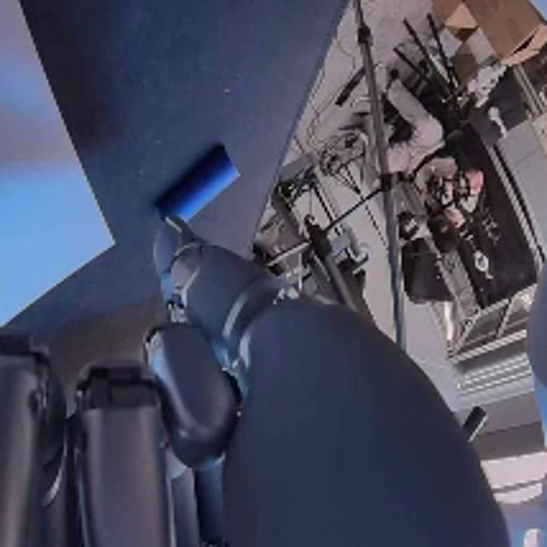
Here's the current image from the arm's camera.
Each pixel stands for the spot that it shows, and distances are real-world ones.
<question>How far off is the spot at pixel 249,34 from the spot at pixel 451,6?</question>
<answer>roughly 1.680 meters</answer>
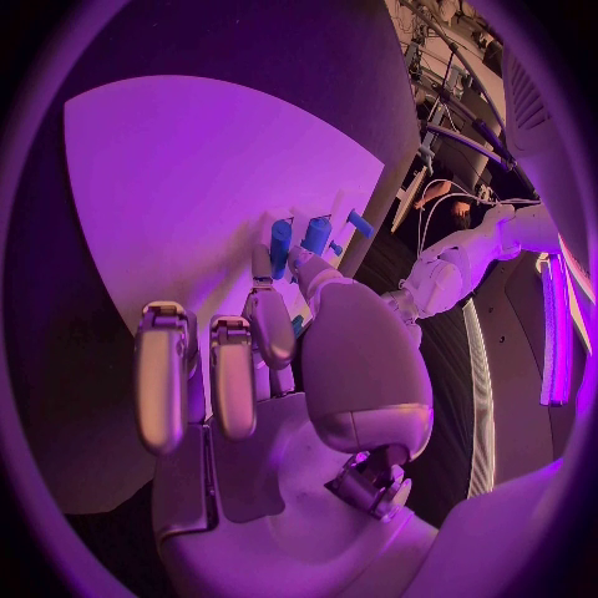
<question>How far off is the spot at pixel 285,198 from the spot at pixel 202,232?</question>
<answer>roughly 0.072 meters</answer>
